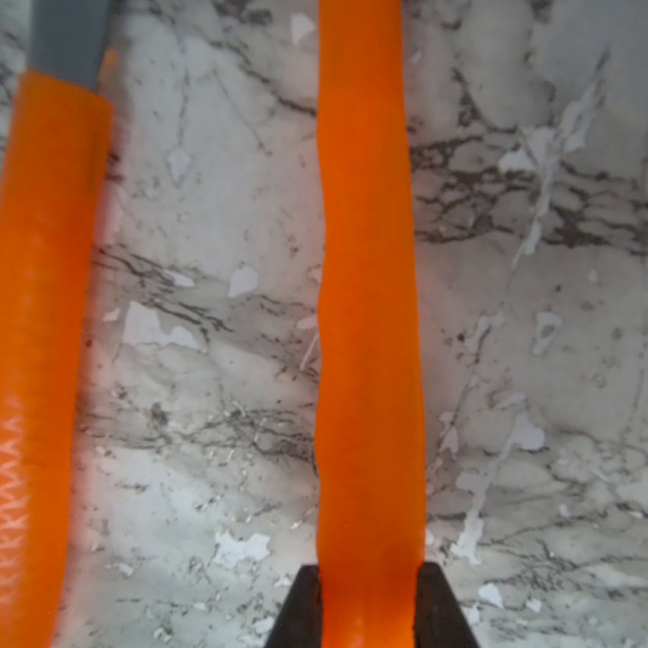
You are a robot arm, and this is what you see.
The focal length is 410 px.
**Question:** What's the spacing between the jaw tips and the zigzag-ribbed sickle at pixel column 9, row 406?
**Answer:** 8.5 centimetres

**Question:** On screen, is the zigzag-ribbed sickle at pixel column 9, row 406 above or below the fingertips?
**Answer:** above

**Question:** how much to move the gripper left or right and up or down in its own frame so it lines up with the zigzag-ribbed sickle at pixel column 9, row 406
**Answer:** 7.3 centimetres to the left; 4.2 centimetres up

